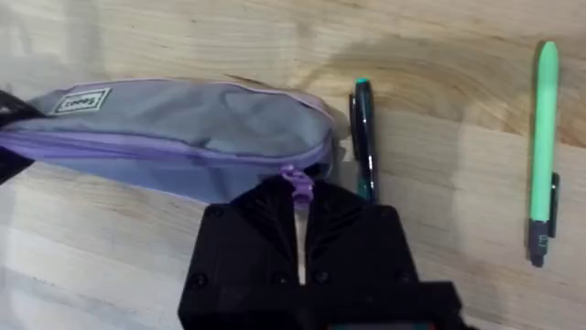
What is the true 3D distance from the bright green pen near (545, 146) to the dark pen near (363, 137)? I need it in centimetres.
My estimate is 11.4 cm.
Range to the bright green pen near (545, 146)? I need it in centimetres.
About 21.3 cm.
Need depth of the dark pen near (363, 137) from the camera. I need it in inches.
About 9.3 in from the camera.
